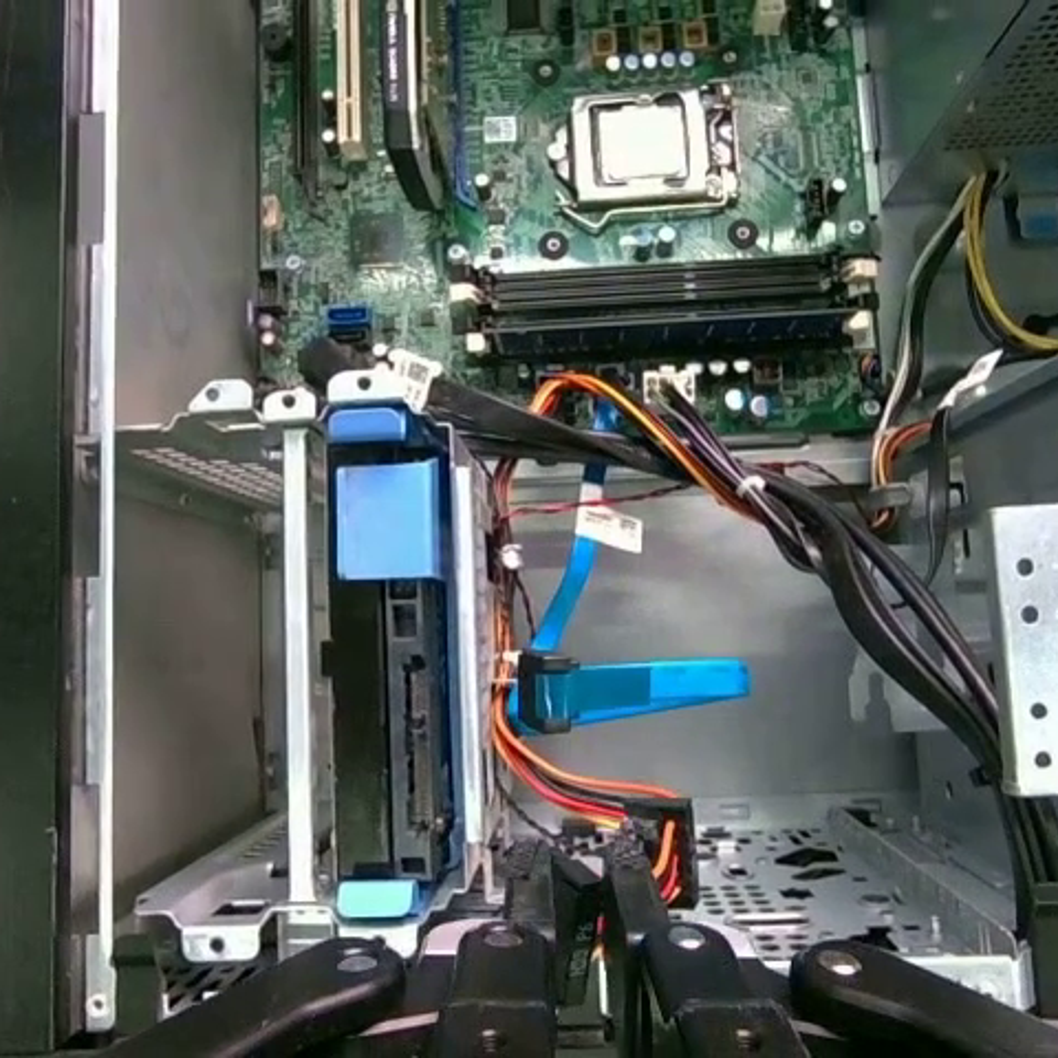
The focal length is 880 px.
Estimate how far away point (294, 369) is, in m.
0.35
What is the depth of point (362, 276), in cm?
35.0
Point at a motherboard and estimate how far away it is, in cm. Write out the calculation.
Pixel: (519, 188)
Edges: (261, 218), (869, 218)
Size in pixels = 869 - 261 = 608 px
Actual size ≈ 24.2 cm
Depth = focal length × actual size / size in pixels = 880 × 24.2 / 608 = 35.0 cm
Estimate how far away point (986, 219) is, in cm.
34.7
